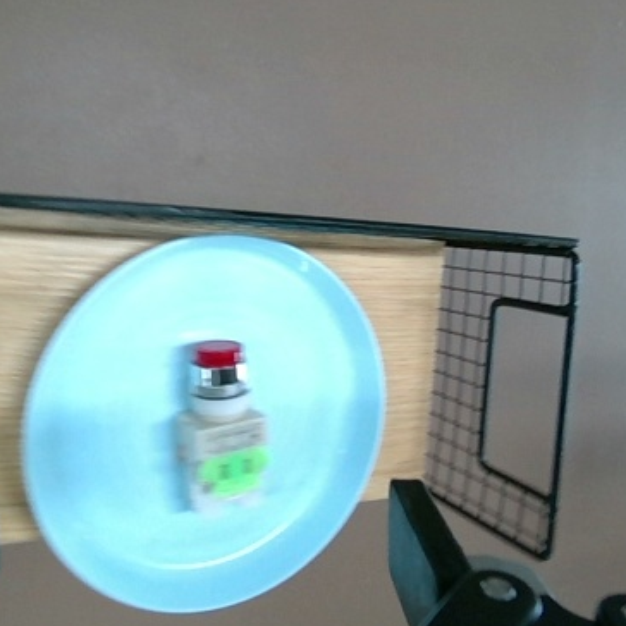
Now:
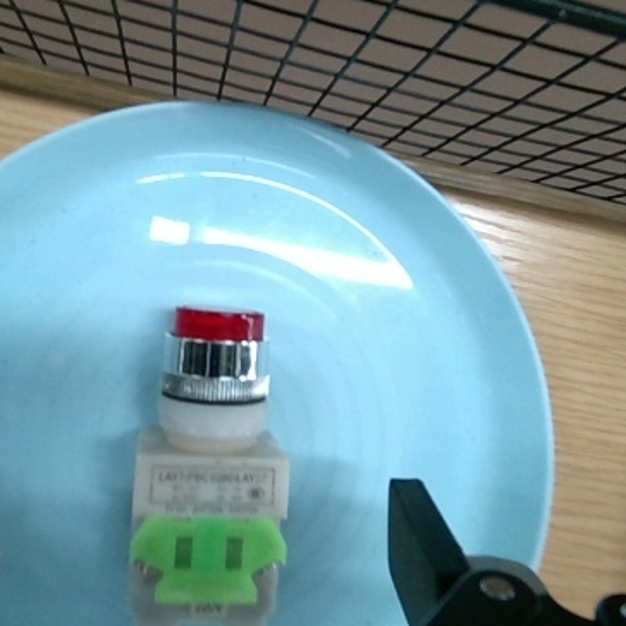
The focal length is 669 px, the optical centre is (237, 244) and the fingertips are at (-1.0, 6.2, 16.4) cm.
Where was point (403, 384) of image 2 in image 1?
[307, 359]
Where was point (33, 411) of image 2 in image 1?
[114, 417]
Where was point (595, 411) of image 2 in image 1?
[399, 350]
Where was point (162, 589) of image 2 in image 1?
[216, 491]
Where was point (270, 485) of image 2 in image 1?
[261, 431]
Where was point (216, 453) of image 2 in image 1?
[231, 421]
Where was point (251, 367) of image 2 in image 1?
[241, 376]
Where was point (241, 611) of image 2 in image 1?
[253, 491]
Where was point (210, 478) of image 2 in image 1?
[232, 434]
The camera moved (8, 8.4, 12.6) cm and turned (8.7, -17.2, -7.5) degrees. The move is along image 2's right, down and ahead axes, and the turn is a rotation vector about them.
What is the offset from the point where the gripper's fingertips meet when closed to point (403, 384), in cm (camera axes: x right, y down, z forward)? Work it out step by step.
In image 1: (307, 359)
Lens distortion: small
With the camera's turn undone = (307, 359) rotated by (-8.7, 17.2, 7.5) degrees = (505, 505)
Shift in y = 505 - 384 = 121 px
Pixels from centre = 505 - 244 = 261 px
Depth = (focal length · move down - pixels from centre · move ahead) / shift = (669 · 8.4 - 261 · 12.6) / 121 = (5619.6 - 3288.6) / 121 = 2331 / 121 = 19.3 cm
Right of the camera = (x - centre x) · depth / focal length = (403 - 237) · 19.3 / 669 = 4.8 cm
Down from the camera = (y - centre y) · depth / focal length = (384 - 244) · 19.3 / 669 = 4.0 cm
Offset = (right, down, depth) - fingertips = (4.8, 4.0, 19.3) - (-1.0, 6.2, 16.4) = (5.8, -2.2, 2.9) cm
If I closed now, would that point be between the fingertips? no
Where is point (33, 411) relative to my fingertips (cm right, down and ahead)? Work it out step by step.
In image 1: (114, 417)
Lens distortion: small
With the camera's turn undone = (114, 417) rotated by (-8.7, 17.2, 7.5) degrees = (286, 522)
Shift in x = 286 - 33 = 253 px
Pixels from centre = 286 - 237 = 49 px
Depth = (focal length · move right - pixels from centre · move ahead) / shift = (669 · 8 - 49 · 12.6) / 253 = (5352 - 617.4) / 253 = 4734.6 / 253 = 18.7 cm
Right of the camera = (x - centre x) · depth / focal length = (33 - 237) · 18.7 / 669 = -5.7 cm
Down from the camera = (y - centre y) · depth / focal length = (411 - 244) · 18.7 / 669 = 4.7 cm
Offset = (right, down, depth) - fingertips = (-5.7, 4.7, 18.7) - (-1.0, 6.2, 16.4) = (-4.7, -1.5, 2.3) cm
If I closed now, would that point be between the fingertips? no
